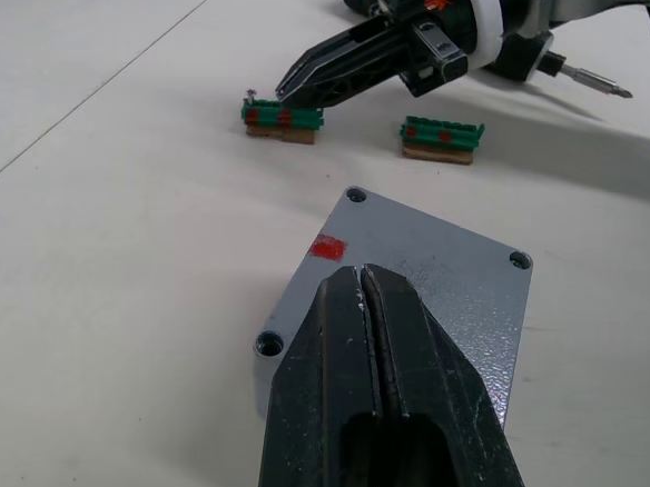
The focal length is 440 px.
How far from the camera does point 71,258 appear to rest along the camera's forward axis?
0.616 feet

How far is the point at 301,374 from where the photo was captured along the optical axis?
64mm

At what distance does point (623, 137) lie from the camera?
0.971 ft

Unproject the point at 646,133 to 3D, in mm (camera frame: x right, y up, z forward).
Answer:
(222, 76, 302)

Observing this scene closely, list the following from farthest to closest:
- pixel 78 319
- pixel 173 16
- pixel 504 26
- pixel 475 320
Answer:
pixel 173 16 → pixel 504 26 → pixel 78 319 → pixel 475 320

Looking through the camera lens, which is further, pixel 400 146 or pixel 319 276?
pixel 400 146

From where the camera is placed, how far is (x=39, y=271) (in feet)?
0.599

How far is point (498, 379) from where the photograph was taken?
4.72 inches

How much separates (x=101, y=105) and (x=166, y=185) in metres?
0.081

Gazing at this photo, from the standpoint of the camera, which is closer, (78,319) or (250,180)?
(78,319)

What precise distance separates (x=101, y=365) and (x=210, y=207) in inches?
3.49

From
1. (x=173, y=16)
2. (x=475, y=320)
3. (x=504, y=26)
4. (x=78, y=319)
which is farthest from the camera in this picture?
(x=173, y=16)

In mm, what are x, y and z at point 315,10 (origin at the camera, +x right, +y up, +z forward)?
(-8, 192, 356)

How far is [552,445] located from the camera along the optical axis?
0.161 m

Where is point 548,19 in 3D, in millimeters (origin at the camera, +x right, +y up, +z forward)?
(116, 117, 226)

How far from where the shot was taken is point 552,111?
30.5cm

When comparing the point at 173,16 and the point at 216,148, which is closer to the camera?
the point at 216,148

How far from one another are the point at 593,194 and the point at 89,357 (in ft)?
0.901

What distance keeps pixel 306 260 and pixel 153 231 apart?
3.86 inches

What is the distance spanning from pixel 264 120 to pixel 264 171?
1.25 inches

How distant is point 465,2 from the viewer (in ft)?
0.656

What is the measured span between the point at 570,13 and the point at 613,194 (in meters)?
0.106

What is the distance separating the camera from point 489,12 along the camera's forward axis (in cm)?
19.9
